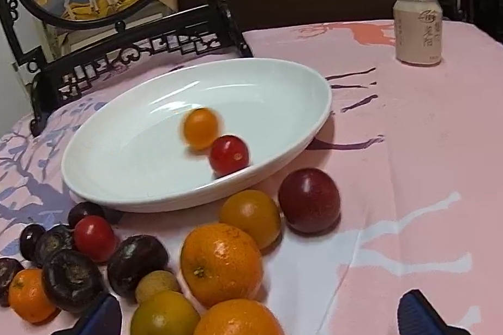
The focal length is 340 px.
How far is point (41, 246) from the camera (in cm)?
20.8
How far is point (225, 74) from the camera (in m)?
0.377
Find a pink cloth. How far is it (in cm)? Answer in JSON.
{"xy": [485, 196], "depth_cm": 18.6}
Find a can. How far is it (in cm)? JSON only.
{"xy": [415, 13], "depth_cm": 32.8}
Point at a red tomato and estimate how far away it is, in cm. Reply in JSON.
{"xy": [227, 156], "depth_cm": 22.9}
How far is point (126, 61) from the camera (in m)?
0.505
